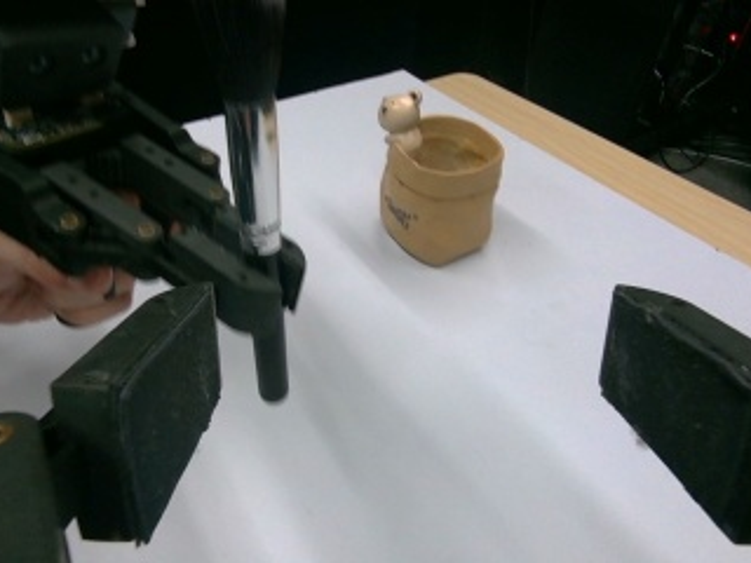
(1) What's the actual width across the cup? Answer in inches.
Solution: I'd put it at 3.1 inches.
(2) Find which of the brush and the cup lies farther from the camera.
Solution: The cup is more distant.
